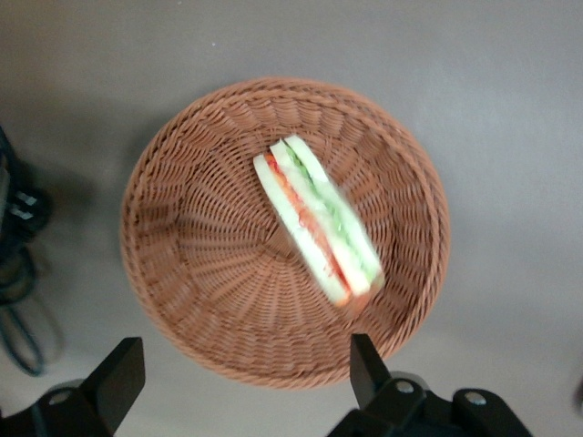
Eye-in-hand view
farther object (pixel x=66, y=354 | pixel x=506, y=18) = pixel x=66, y=354
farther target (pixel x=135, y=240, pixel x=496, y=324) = pixel x=496, y=324
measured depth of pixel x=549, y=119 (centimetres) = 32.6
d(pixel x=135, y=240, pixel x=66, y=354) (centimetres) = 21.6
